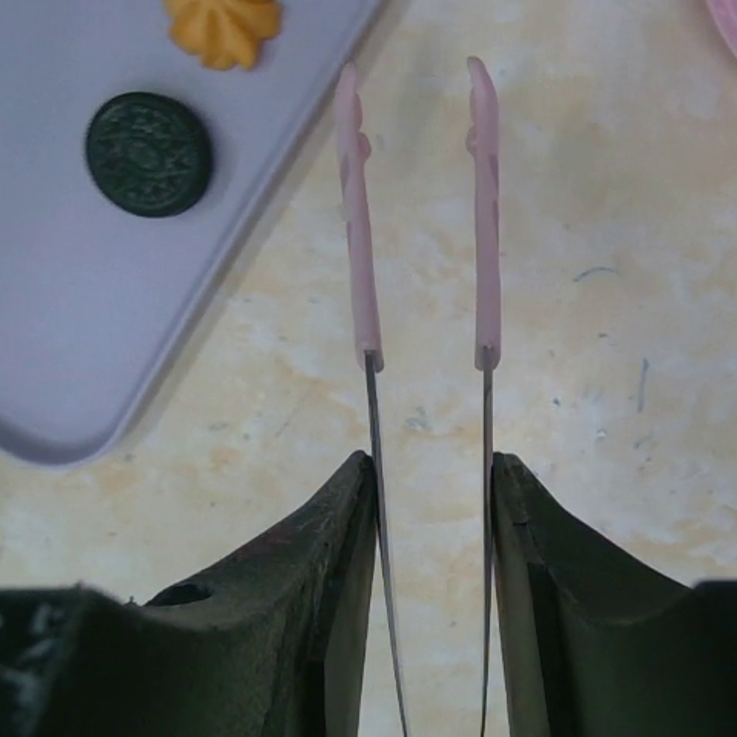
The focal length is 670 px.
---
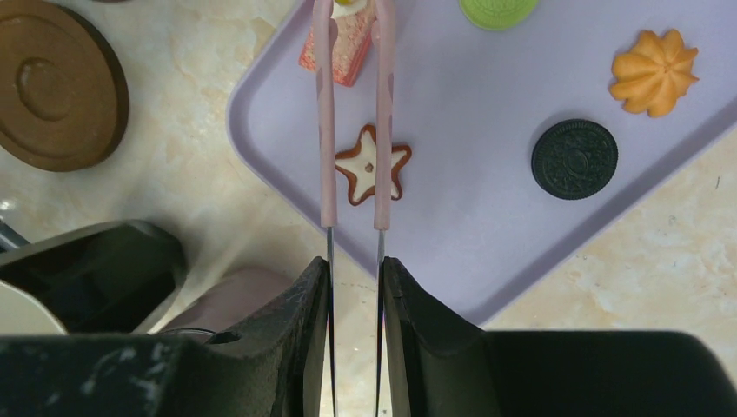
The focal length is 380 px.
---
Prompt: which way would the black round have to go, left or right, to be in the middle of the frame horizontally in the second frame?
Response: Left

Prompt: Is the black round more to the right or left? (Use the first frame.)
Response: Left

